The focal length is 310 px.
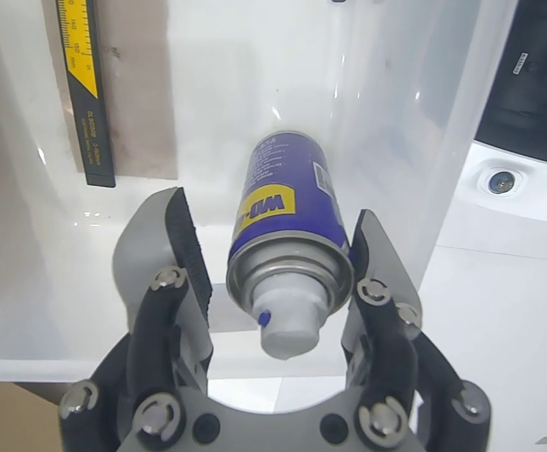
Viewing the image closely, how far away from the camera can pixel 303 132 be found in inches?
6.64

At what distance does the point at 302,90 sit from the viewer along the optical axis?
0.16 meters

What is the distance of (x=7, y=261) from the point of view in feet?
0.59

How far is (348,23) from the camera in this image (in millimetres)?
139

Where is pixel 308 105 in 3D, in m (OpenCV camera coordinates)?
(0.019, -0.064, 0.161)

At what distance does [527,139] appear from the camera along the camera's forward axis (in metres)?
0.59

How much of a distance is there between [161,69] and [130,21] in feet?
0.08

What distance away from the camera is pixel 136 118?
16.1cm

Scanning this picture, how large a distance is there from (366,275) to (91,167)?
15.7 cm

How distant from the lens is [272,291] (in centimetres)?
9.6

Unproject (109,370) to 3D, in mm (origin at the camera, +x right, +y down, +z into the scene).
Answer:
(-42, 37, 77)

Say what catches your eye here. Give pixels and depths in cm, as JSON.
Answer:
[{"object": "blue spray can", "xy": [286, 208], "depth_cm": 10.9}]

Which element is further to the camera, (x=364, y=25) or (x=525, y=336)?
(x=525, y=336)

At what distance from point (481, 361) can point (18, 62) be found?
1947mm

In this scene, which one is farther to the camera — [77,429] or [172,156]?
[172,156]

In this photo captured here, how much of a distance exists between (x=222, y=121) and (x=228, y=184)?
39 millimetres

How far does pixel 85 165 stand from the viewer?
6.54 inches

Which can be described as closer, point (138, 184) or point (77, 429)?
point (77, 429)
